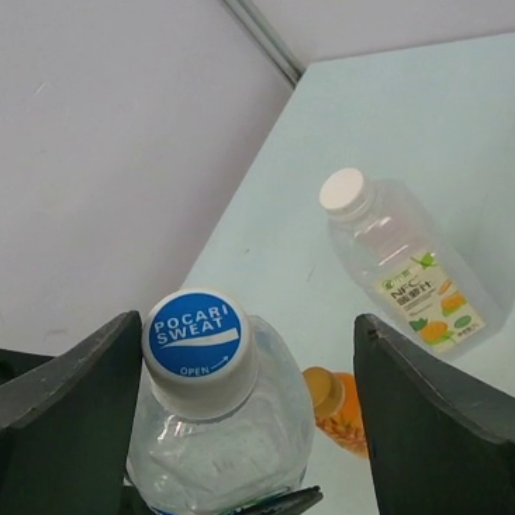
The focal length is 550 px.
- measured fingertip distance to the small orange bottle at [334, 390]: 33.9 centimetres
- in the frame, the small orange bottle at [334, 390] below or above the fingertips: Below
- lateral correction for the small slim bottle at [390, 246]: Right
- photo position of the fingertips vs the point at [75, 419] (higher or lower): Higher
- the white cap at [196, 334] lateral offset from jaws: Left by 1.3 centimetres
